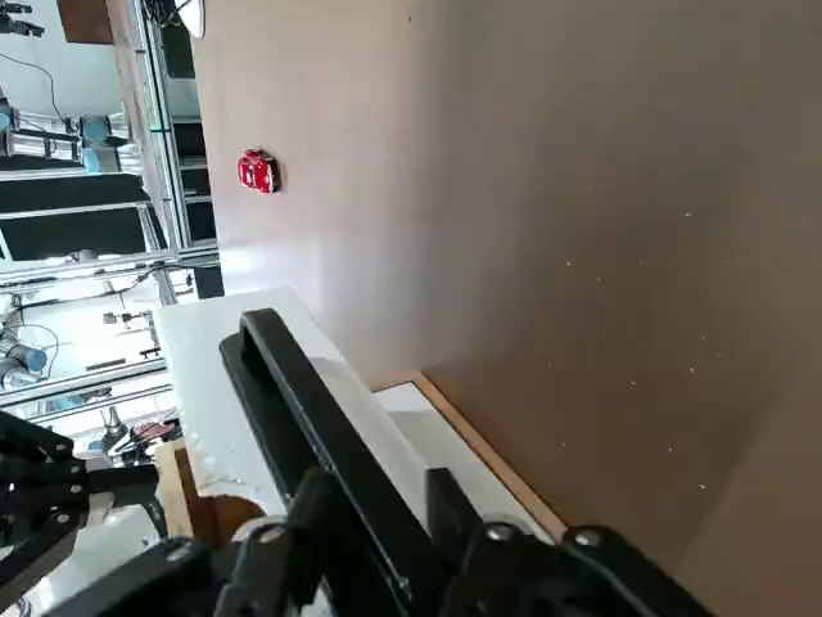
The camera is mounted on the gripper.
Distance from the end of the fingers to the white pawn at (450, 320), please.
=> I'd need a view that shows the white pawn, and this one doesn't.
